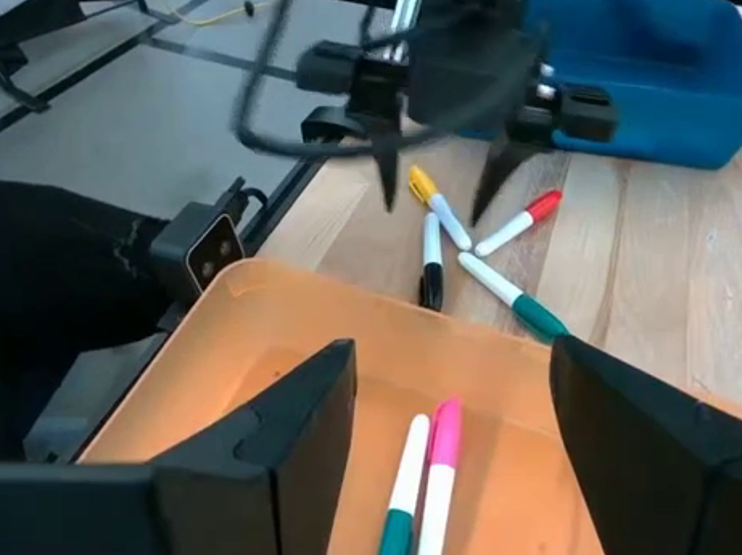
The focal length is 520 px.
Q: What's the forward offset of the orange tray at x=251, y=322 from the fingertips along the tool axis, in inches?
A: approximately 6.2 inches
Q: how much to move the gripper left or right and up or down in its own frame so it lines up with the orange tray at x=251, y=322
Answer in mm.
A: 91 millimetres to the left, 72 millimetres down
